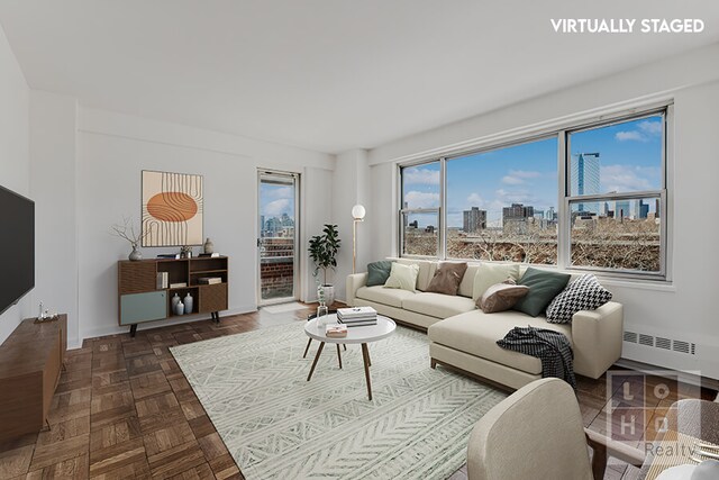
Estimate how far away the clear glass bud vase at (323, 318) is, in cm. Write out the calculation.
Opposite edges: (323, 302), (320, 329)
Physical size ≈ 25.1 cm
Size in the image = √((323 - 320)² + (329 - 302)²) = 27 px
Focal length ≈ 330 px
Depth = focal length · physical size / size in the image = 330 · 25.1 / 27 = 306.8 cm
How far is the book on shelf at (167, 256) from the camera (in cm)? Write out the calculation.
Opposite edges: (156, 256), (179, 256)
Physical size ≈ 29.7 cm
Size in the image = 179 - 156 = 23 px
Depth = focal length · physical size / size in the image = 330 · 29.7 / 23 = 426.1 cm
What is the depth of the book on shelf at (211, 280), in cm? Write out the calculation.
Opposite edges: (198, 281), (222, 280)
Physical size ≈ 32.9 cm
Size in the image = √((222 - 198)² + (281 - 280)²) = 24 px
Depth = focal length · physical size / size in the image = 330 · 32.9 / 24 = 452.4 cm
